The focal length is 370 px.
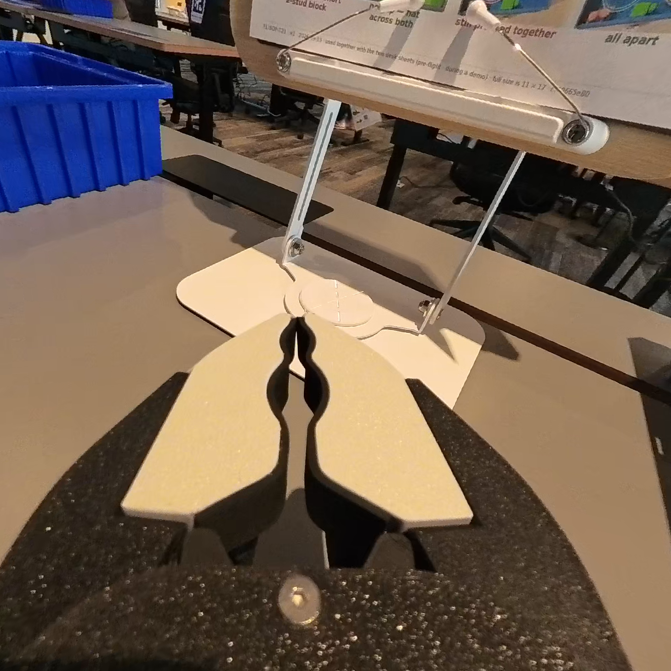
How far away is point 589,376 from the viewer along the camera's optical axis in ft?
1.05

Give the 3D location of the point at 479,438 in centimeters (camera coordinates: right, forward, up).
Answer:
(3.0, 8.4, -2.2)

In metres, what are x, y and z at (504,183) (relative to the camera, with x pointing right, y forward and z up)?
(0.107, 0.255, 0.098)

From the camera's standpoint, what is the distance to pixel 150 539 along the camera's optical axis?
0.185 feet

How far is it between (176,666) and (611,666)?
0.183 feet

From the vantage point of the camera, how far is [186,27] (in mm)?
4229

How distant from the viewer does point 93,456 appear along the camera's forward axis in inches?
2.66

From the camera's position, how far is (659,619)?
0.599ft

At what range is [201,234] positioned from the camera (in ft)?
1.21

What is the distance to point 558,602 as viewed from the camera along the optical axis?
5.8 cm

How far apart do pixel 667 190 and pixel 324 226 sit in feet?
4.64

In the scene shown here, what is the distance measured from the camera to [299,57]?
10.04 inches

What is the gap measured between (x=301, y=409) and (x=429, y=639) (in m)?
0.18

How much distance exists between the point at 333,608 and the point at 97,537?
3.9cm

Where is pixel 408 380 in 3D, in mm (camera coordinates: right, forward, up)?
(18, 99, -12)

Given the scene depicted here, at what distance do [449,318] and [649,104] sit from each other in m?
0.18

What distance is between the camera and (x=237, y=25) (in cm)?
28.2
